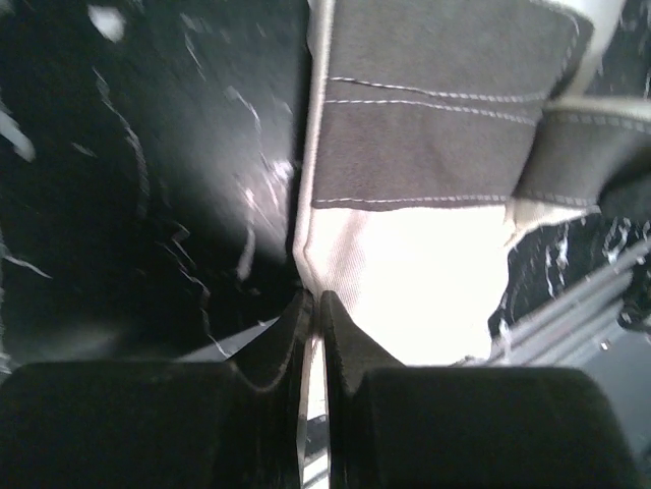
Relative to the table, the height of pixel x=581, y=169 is 19 millimeters.
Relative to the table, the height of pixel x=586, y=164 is 20 millimeters.
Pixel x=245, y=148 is 0 millimeters above the table.
